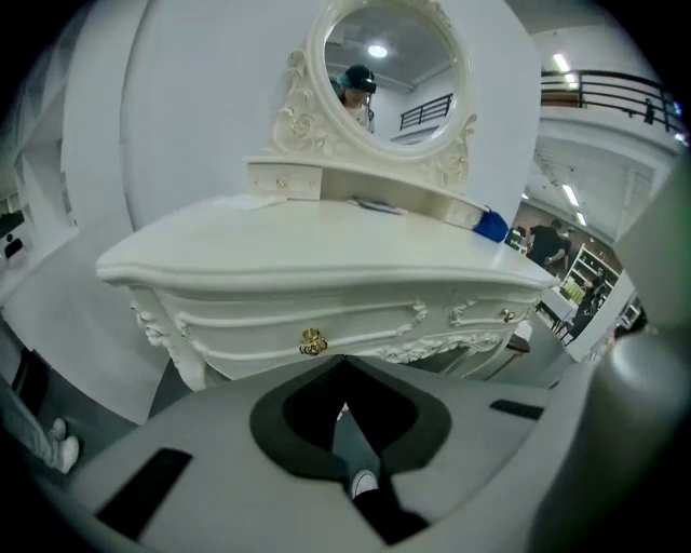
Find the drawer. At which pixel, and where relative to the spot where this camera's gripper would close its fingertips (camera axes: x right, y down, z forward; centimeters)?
(324, 321), offset (-2.9, -0.9, 5.1)

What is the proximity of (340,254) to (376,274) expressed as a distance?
4.0 cm

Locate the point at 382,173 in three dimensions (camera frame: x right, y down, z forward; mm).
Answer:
(93, -253, 354)

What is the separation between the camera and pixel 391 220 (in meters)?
0.322

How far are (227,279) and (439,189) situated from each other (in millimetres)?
517

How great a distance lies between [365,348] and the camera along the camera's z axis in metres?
0.214

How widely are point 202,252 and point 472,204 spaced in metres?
0.648

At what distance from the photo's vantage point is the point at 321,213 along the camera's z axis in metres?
0.278

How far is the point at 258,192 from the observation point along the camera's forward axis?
324 millimetres

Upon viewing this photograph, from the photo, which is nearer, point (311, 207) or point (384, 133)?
point (311, 207)

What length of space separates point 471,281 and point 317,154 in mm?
466

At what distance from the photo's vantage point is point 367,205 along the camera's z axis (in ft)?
1.271

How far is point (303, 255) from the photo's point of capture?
144 millimetres

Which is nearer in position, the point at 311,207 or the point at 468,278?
the point at 468,278

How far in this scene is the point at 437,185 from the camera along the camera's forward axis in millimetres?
481

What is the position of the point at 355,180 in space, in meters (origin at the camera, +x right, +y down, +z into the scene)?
(0.031, -0.273, 0.424)

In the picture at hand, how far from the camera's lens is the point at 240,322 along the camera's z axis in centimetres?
13.4
